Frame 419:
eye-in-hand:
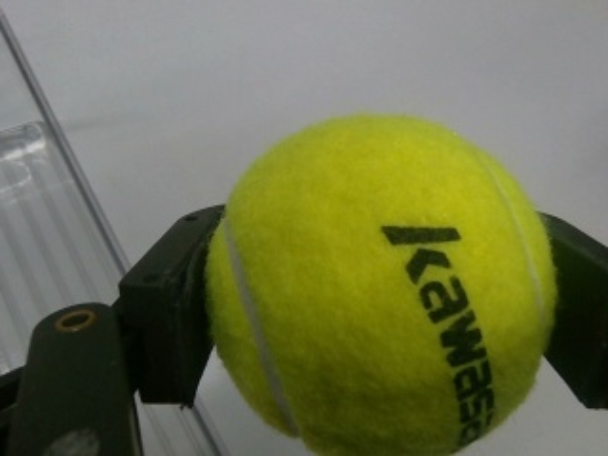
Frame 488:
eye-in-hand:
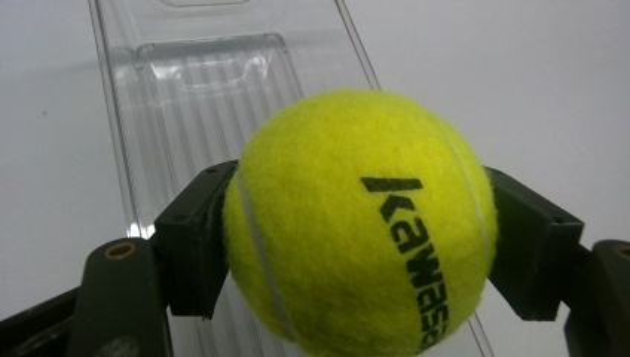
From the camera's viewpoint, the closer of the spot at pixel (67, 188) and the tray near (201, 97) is the spot at pixel (67, 188).
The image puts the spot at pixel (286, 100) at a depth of 210 millimetres.
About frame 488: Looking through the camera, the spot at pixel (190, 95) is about 198 millimetres away.
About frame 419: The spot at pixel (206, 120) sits 244 millimetres from the camera.
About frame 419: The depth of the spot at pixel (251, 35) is 276 millimetres.
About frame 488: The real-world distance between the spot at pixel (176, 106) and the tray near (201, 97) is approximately 16 millimetres.
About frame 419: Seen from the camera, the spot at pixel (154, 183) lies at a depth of 224 millimetres.
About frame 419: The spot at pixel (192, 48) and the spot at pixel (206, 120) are 55 millimetres apart.
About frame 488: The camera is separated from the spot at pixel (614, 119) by 279 millimetres.
